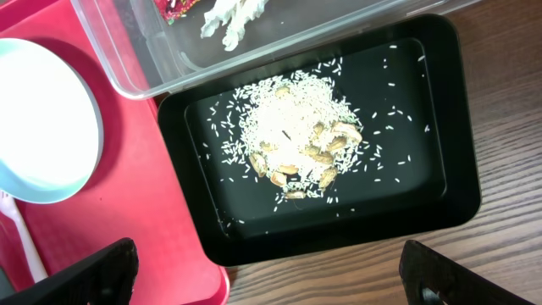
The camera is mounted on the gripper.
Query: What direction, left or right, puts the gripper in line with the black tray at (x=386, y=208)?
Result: right
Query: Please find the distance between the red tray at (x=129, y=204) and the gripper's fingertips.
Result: 291 mm
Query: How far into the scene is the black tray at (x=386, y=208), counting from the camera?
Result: 289 mm
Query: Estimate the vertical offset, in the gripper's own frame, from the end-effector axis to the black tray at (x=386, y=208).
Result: down by 103 mm
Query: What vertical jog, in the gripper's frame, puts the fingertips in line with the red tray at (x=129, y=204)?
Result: down by 124 mm
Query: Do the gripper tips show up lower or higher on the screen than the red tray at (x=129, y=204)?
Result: lower
